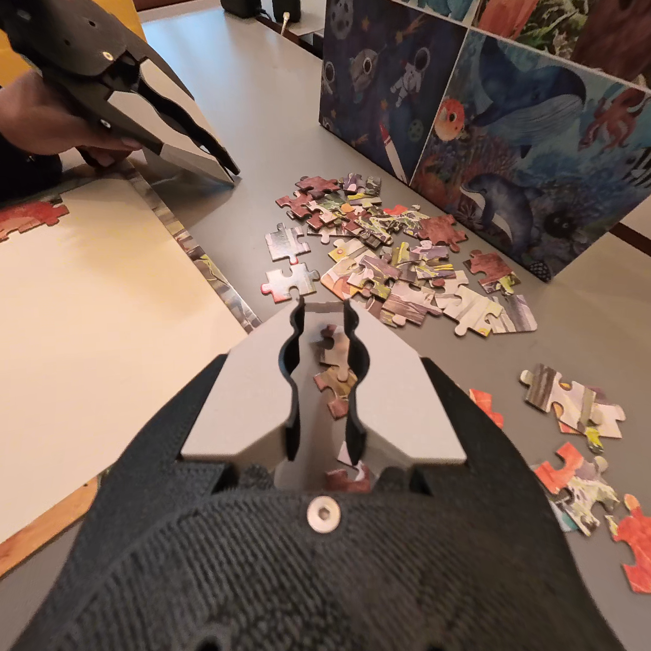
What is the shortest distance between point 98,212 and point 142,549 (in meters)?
0.317

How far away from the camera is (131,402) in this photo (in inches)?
6.88

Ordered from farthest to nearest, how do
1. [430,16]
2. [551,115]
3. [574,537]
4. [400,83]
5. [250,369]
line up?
1. [400,83]
2. [430,16]
3. [551,115]
4. [574,537]
5. [250,369]

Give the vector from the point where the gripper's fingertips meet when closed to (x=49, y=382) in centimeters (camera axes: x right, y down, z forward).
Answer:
(-18.3, 5.3, 2.8)

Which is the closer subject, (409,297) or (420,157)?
(409,297)

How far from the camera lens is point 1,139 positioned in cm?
23.0

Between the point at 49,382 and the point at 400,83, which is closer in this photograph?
the point at 49,382

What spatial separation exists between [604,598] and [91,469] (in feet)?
0.895

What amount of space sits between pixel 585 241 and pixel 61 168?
0.471 meters

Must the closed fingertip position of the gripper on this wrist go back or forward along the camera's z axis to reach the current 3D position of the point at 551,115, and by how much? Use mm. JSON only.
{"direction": "forward", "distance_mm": 19}

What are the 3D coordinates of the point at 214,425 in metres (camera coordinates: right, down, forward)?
(-0.029, 0.026, 0.070)

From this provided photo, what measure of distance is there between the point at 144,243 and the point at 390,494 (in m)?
0.274

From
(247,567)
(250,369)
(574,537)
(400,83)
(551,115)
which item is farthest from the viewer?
(400,83)

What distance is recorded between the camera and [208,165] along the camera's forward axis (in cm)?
25.4

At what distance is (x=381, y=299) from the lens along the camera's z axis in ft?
0.695

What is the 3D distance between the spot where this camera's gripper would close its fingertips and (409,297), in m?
0.086

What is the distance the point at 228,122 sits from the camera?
33.3 cm

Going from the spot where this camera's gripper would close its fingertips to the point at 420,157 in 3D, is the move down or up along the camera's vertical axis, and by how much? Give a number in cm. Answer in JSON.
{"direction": "up", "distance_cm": 14.0}

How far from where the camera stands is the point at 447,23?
18.9 centimetres

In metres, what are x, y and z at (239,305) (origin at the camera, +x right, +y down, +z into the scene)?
(-0.066, -0.015, 0.209)

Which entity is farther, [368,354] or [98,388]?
[98,388]

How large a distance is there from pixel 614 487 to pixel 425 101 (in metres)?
0.294

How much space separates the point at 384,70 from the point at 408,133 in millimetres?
54

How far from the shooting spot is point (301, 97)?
36.2 cm

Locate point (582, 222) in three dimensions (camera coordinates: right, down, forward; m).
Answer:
(0.172, -0.069, 0.183)

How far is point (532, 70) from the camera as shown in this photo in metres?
0.168

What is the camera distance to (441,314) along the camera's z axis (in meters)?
0.206
